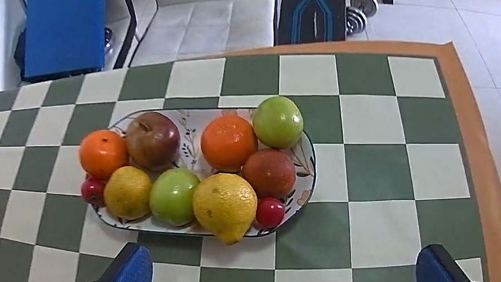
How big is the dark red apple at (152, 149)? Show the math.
Actual size ≈ 6.8 cm
Opposite edges: (152, 111), (152, 173)
Size in pixels = 173 - 111 = 62 px
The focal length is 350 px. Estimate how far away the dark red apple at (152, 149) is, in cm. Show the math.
Distance = focal length · actual size / size in pixels = 350 · 6.8 / 62 = 38.4 cm
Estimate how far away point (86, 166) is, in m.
0.341
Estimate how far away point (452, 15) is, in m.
1.620
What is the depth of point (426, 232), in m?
0.352
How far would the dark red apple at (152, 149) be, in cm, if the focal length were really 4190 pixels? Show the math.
Distance = focal length · actual size / size in pixels = 4190 · 6.8 / 62 = 459.5 cm
